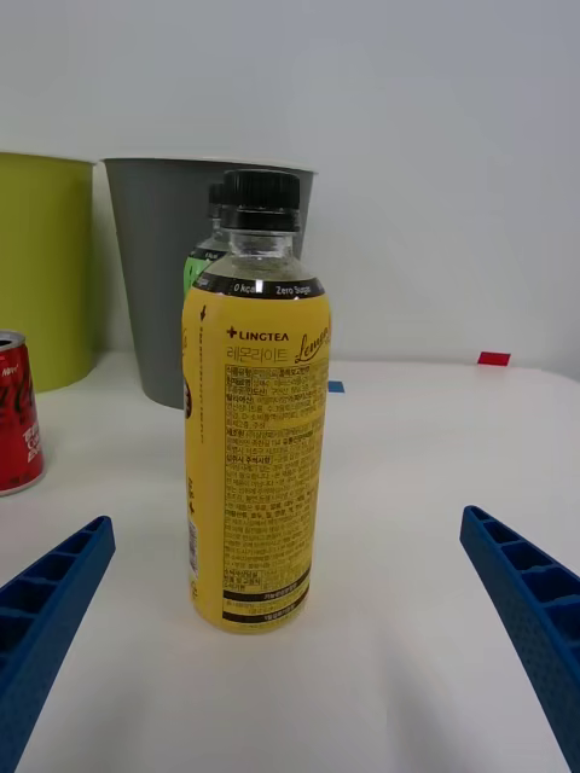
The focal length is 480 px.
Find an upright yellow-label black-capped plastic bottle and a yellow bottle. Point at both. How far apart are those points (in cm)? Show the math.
Upright yellow-label black-capped plastic bottle: at (253, 411), depth ≈ 18.4 cm
Yellow bottle: at (255, 448), depth ≈ 19.0 cm
Gap across the image ≈ 1.5 cm
Depth gap = 19.0 − 18.4 = 0.6 cm
Total distance = √(gap across the image² + depth gap²) = √(1.5² + 0.6²) = 1.6 cm
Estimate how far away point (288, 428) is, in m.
0.190
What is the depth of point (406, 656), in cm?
22.7
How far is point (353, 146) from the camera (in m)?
0.545
